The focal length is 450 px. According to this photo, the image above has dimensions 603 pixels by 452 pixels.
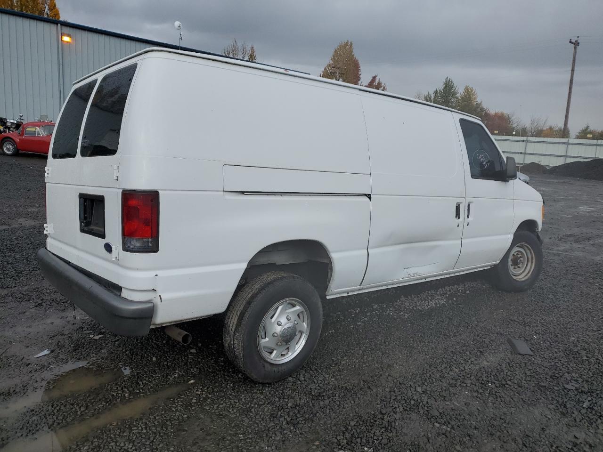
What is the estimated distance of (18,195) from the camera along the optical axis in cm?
1045

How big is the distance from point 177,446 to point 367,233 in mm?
2083

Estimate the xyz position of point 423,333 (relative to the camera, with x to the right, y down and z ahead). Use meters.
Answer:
(1.17, 1.03, 4.35)

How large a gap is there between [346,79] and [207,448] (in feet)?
172

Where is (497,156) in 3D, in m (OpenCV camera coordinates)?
(2.23, -0.80, 5.17)

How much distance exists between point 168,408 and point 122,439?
14.6 inches

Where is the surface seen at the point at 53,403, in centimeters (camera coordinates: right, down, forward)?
(-161, 115, 295)

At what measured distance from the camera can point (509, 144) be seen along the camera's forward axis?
3928cm

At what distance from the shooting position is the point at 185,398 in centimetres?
309

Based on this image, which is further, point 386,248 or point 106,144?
point 386,248

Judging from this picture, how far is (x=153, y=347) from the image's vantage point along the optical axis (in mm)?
3797

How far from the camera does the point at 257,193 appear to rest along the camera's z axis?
3.07 metres

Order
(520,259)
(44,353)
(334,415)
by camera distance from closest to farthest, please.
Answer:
(334,415) < (44,353) < (520,259)

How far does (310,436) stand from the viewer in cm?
275

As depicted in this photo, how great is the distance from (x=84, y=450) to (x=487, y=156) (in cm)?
458

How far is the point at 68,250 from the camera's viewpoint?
3.49 meters

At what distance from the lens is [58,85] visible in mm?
22812

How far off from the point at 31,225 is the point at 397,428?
738 centimetres

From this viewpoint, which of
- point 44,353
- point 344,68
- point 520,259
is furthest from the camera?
point 344,68

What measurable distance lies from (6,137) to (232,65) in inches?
709

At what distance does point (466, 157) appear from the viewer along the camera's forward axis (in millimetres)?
4711

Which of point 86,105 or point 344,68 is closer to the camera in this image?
point 86,105

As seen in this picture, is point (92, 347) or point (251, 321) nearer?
point (251, 321)
